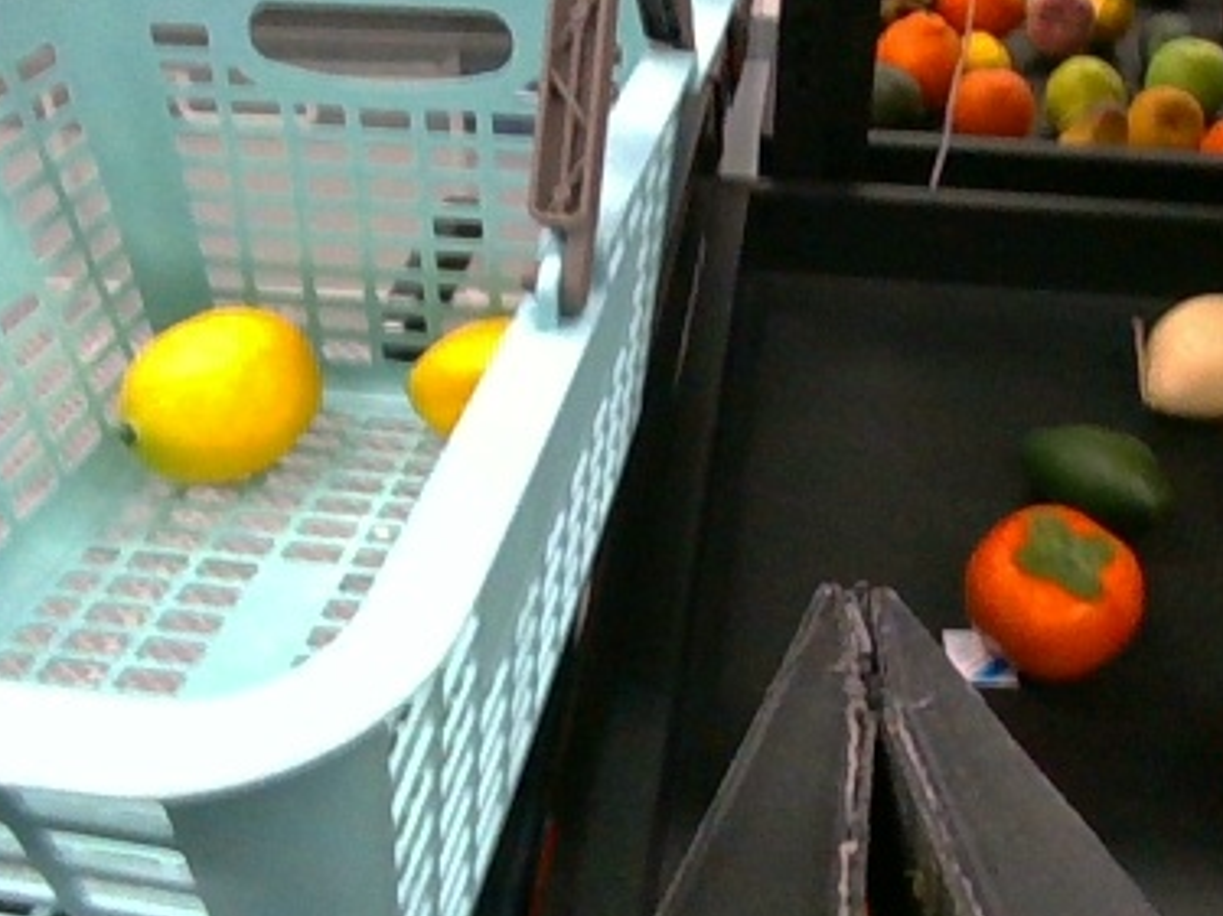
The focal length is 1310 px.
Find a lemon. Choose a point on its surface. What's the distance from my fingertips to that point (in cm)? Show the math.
Where the fingertips would meet: at (846, 630), depth ≈ 10.2 cm
Lemon: at (223, 392), depth ≈ 49.2 cm
Ahead = object depth - fingertip depth = 49.2 - 10.2 = 39.0 cm
Right of the fingertips ≈ -20.2 cm
Down from the fingertips ≈ -0.7 cm
Straight-line distance = sqrt(ahead^2 + right^2 + down^2) = sqrt(39.0^2 + (-20.2)^2 + (-0.7)^2) = 43.9 cm
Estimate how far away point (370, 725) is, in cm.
17.4
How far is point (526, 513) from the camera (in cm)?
22.5
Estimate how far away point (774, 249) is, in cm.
97.6
